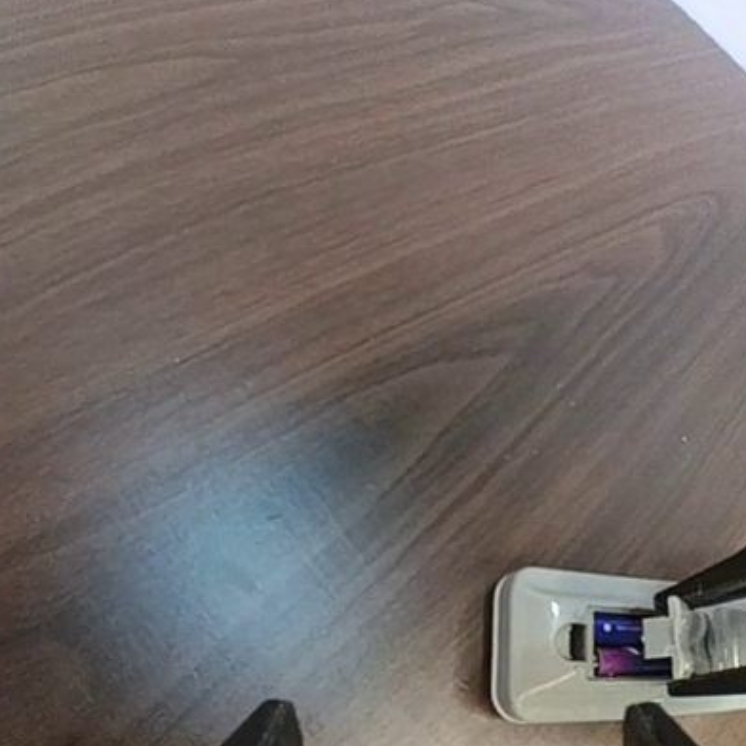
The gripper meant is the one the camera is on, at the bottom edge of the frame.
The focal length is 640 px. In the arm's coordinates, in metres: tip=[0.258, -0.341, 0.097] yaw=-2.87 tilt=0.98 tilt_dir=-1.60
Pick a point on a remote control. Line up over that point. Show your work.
Remote control: at (554, 655)
Going straight down, the gripper lands at: (334, 723)
Offset right in the picture ≈ 0.062 m
Offset up in the picture ≈ 0.021 m
Picture right, in the arm's axes = (cos(yaw), sin(yaw)) = (cos(-2.87), sin(-2.87)) = (-0.963, -0.268)
Picture up, in the arm's axes = (-sin(yaw), cos(yaw)) = (0.268, -0.963)
Move = offset right * picture right + offset up * picture up = 0.062 * (-0.963, -0.268) + 0.021 * (0.268, -0.963) = (-0.054, -0.037) m
Goal = tip + move = (0.258, -0.341) + (-0.054, -0.037) = (0.204, -0.378) m
Length of the move = sqrt((-0.054)^2 + (-0.037)^2) = 0.065 m
Lined up before the move (within 0.02 m)? 0.065 >= 0.02, so no
